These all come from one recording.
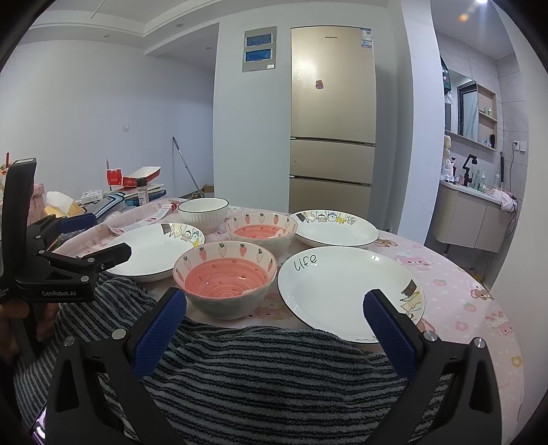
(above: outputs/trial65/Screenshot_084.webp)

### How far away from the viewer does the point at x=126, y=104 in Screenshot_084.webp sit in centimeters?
183.2

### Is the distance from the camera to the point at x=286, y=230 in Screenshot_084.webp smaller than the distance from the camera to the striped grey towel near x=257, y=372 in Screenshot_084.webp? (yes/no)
no

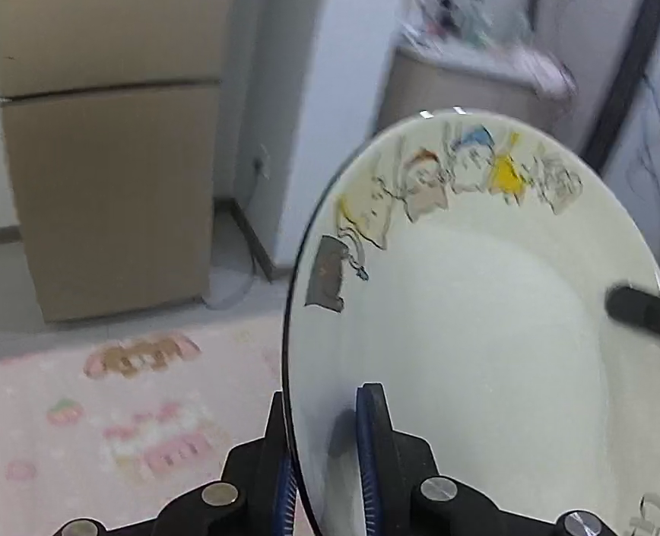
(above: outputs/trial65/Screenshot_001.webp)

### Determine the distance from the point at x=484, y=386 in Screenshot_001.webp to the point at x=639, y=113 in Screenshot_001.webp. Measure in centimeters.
191.6

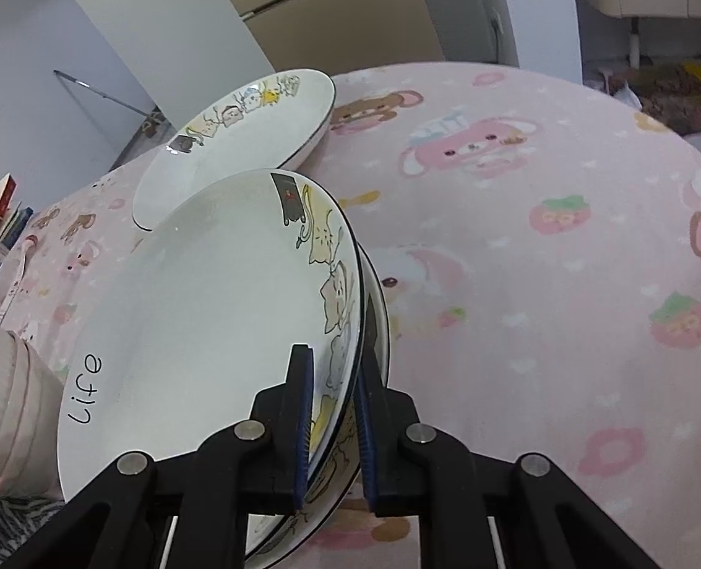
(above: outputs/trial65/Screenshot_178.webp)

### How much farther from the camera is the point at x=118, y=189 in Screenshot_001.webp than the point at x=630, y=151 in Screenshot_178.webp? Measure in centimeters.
88.2

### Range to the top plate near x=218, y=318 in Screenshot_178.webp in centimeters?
18.8

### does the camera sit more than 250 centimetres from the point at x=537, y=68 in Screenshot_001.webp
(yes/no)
no

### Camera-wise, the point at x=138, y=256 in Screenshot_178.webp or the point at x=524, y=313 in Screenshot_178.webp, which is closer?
point at x=524, y=313 in Screenshot_178.webp

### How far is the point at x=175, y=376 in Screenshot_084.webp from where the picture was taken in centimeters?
12.2

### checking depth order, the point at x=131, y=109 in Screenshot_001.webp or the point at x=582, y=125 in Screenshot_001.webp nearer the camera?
point at x=131, y=109 in Screenshot_001.webp

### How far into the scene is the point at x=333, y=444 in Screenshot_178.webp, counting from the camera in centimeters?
9.9

